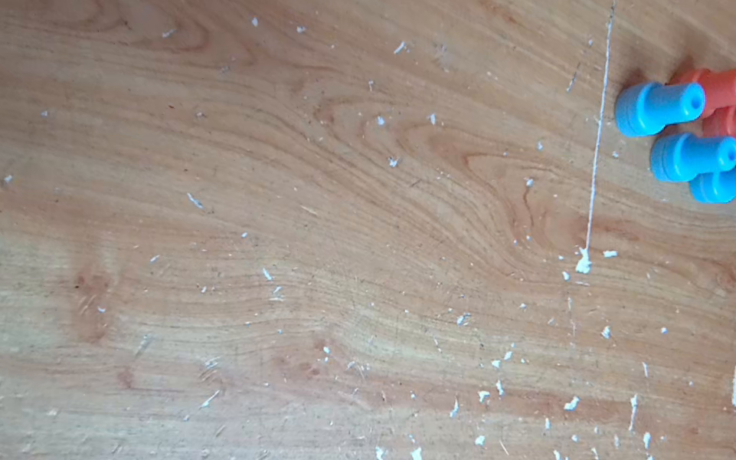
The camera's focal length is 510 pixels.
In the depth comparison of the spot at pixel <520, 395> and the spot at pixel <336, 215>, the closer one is the spot at pixel <336, 215>.
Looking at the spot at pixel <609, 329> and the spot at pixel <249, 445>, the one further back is the spot at pixel <609, 329>.
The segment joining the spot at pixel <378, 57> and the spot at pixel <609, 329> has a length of 197mm.
